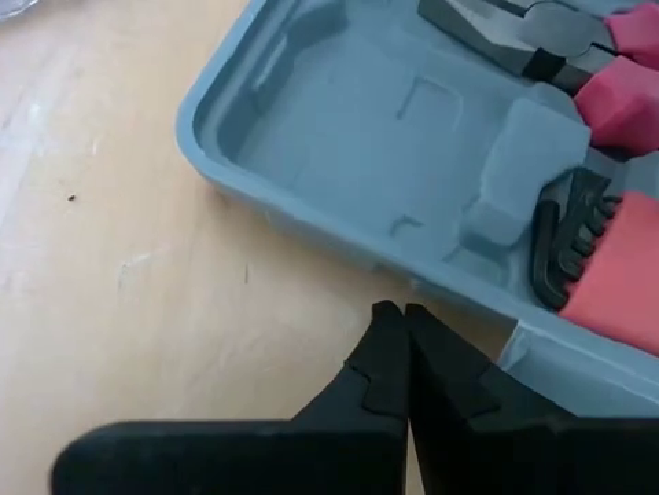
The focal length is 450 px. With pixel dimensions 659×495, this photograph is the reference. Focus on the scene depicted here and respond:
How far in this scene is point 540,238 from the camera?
0.339 ft

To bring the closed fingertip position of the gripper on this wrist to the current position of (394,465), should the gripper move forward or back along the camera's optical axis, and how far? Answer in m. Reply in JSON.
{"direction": "back", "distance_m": 0.073}

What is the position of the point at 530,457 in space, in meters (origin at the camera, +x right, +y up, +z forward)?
(0.020, -0.020, 0.042)

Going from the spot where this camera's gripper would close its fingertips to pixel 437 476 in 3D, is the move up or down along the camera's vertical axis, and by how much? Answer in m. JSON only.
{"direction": "down", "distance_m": 0.018}

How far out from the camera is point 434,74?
127 mm

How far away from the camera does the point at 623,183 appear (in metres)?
0.109

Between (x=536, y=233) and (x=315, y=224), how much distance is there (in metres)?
0.054

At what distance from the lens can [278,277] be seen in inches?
4.36

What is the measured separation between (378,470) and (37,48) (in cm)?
14.2

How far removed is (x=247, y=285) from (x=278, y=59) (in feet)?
0.195

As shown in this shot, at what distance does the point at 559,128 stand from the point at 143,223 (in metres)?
0.109

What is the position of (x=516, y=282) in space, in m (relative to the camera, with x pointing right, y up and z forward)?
(0.045, -0.008, 0.104)

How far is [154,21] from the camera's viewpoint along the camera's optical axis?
0.437 feet

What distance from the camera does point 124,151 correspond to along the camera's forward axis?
0.119 m

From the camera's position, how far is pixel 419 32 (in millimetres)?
131

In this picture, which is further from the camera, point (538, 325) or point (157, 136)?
point (157, 136)

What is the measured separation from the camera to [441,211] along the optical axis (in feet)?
0.368

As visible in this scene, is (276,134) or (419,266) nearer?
(419,266)

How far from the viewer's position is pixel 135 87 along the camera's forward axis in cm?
12.6

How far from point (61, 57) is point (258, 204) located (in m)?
0.075

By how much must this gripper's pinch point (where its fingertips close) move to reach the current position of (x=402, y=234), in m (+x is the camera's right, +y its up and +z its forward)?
(0.000, 0.023, 0.001)

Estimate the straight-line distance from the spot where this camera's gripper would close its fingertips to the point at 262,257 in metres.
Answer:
0.039

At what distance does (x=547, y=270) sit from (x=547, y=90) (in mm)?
55

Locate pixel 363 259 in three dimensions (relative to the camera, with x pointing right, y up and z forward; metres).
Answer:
(0.008, -0.003, 0.103)
